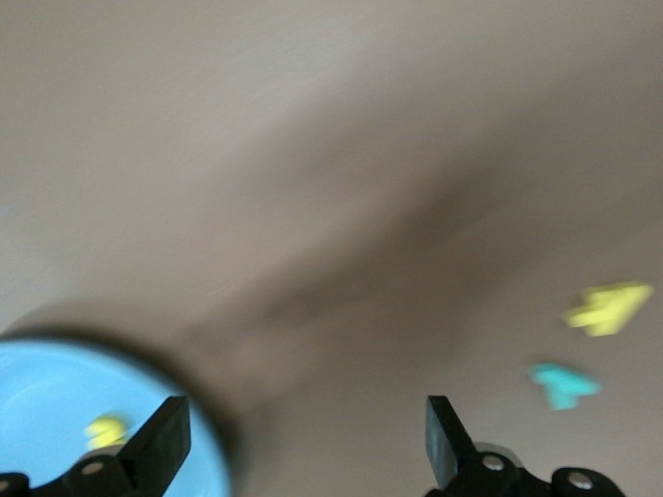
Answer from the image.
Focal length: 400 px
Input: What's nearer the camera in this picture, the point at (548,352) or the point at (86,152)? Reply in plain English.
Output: The point at (86,152) is nearer.
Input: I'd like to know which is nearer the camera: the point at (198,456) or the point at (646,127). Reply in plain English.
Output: the point at (646,127)
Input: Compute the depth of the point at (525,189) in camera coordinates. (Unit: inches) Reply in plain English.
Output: 8.1 in.
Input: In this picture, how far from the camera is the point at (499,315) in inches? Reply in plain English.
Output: Around 9.0 in.
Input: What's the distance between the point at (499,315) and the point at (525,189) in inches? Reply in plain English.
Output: 2.8 in or so.
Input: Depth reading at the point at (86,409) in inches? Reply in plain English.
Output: About 9.8 in.
